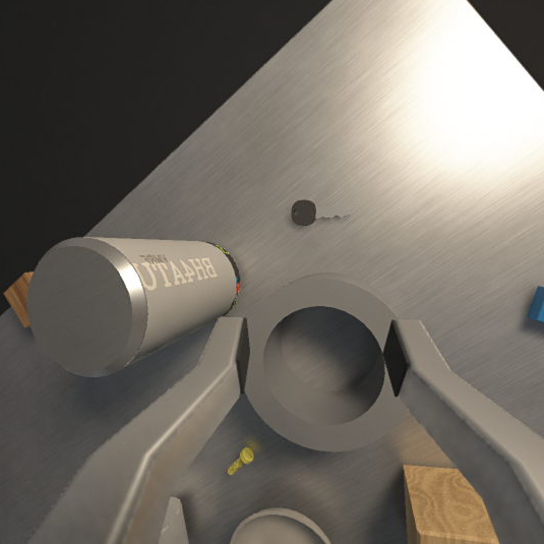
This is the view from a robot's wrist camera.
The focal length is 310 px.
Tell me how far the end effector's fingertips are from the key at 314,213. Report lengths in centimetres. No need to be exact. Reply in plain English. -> The key at 314,213 is located 16 cm from the end effector's fingertips.
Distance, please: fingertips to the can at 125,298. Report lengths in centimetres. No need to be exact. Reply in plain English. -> The gap from the gripper tips to the can at 125,298 is around 9 cm.
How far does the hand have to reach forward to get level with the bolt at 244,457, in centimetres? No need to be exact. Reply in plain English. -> The gripper's remaining advance to be level with the bolt at 244,457 is 5 cm.
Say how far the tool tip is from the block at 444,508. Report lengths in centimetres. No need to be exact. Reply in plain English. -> The Euclidean distance from the gripper fingertips to the block at 444,508 is 19 cm.
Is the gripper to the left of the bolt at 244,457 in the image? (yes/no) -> No.
